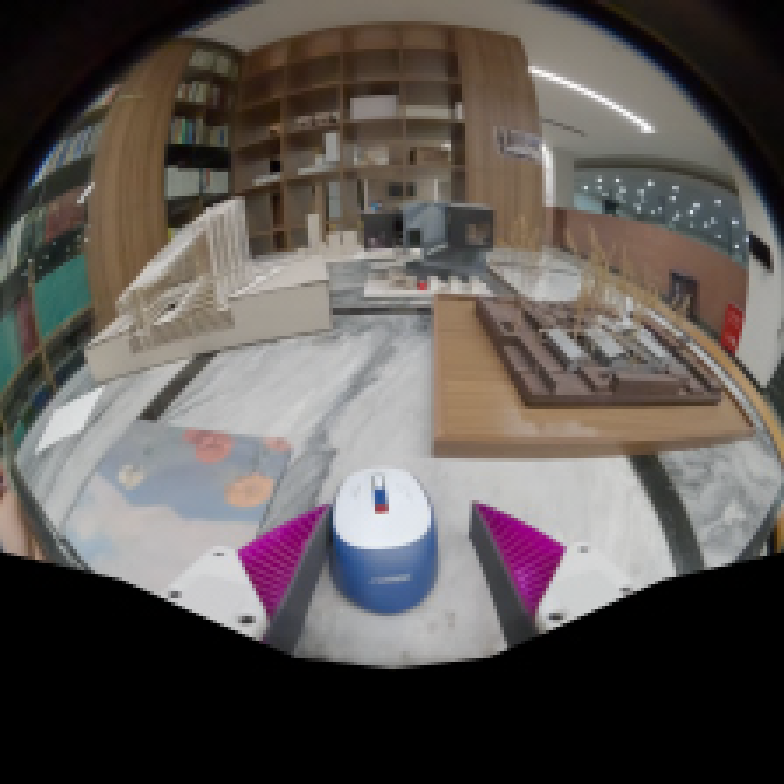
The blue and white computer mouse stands 62 millimetres high.
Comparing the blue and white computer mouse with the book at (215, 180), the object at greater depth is the book.
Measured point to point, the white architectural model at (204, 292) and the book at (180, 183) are 2285 millimetres apart.
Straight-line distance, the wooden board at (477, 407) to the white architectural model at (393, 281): 468 millimetres.
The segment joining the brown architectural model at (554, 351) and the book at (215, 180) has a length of 3070 millimetres.
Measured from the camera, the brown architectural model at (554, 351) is 351 millimetres away.
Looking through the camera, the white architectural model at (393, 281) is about 677 millimetres away.
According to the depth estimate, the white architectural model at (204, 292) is 414 millimetres from the camera.
